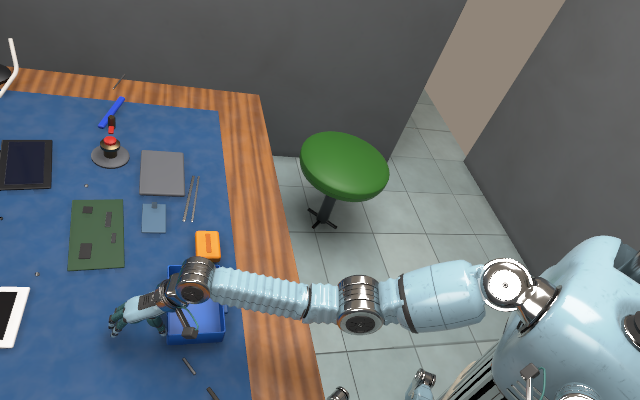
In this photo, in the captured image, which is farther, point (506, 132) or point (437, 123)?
point (437, 123)

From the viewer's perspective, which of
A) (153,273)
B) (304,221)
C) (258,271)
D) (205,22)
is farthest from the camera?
(304,221)

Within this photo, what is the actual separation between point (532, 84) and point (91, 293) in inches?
97.47

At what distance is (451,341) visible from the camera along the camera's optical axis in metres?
2.17

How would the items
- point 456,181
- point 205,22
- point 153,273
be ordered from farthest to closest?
point 456,181, point 205,22, point 153,273

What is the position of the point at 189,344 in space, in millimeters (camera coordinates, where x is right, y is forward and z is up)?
(-283, 1041, -313)

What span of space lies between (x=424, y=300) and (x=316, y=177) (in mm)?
1193

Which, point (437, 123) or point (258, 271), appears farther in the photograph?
point (437, 123)

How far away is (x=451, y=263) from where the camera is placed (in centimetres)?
92.1

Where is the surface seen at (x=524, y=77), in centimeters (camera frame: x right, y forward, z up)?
(116.0, 272.6, 69.5)

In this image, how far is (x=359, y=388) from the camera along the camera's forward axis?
188.5 cm

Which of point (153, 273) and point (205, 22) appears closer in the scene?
point (153, 273)

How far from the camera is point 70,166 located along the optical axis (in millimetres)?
1296

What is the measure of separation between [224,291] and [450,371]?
1.48m

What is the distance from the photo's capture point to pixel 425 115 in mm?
3520

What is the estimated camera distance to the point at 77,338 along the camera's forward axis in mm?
985

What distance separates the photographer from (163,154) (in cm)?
140.8

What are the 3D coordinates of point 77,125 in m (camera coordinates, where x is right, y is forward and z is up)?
(-0.712, 1.412, 0.219)

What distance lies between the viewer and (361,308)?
2.967 feet

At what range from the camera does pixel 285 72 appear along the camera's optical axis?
2.35 metres

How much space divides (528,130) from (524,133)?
3.2cm

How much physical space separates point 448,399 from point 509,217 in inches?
70.03

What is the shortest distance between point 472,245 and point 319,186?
1.09 meters
